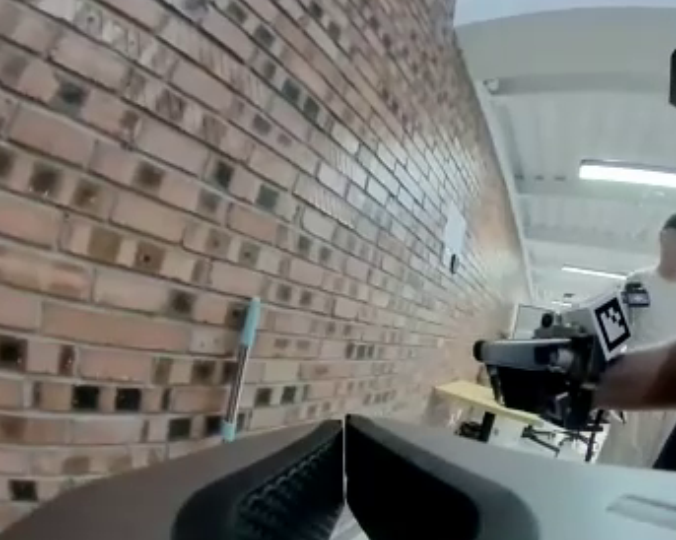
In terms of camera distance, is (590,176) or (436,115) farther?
(590,176)

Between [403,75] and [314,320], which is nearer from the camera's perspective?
[314,320]

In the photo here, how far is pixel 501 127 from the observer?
7.529 ft

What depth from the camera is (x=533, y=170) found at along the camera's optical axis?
2.804 m

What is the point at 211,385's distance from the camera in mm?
538

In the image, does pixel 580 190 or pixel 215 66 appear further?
pixel 580 190

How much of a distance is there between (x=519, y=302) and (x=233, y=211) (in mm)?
5068

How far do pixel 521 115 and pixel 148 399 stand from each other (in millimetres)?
2930

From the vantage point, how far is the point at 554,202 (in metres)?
3.237

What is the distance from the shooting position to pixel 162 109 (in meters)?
0.397

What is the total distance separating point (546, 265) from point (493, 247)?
3024 mm

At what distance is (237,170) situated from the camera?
0.523m

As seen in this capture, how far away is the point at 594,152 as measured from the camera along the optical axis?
2115mm

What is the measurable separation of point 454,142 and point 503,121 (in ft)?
4.741

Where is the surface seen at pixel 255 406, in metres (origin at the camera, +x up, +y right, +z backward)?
(-0.312, -0.188, -0.628)

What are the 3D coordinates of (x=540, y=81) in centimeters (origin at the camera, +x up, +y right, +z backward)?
(126.4, 135.4, -155.6)

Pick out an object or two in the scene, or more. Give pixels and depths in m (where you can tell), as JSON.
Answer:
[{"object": "handle", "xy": [243, 357], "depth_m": 0.563}, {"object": "person", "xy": [675, 284]}]

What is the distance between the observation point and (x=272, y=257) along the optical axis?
2.019 ft
